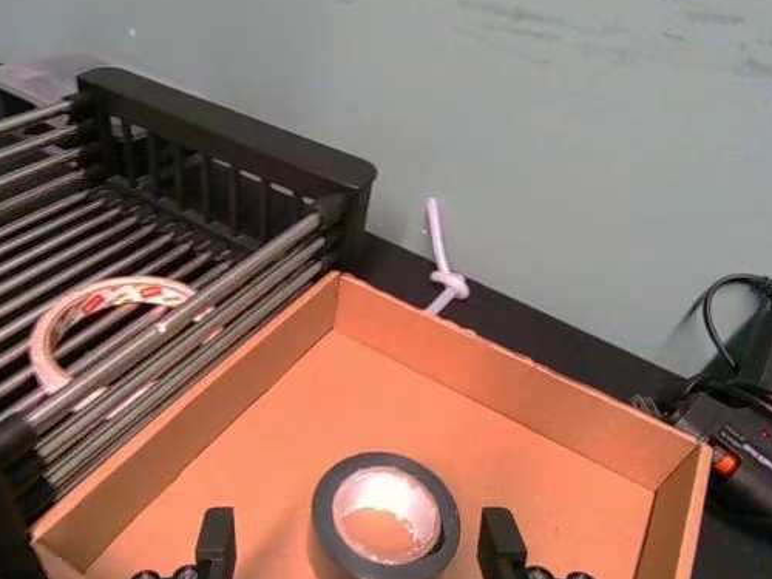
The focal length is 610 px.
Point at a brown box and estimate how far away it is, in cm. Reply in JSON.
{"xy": [352, 372], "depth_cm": 33.4}
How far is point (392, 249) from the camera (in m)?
0.432
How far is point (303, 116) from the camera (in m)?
0.438
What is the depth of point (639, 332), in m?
0.371
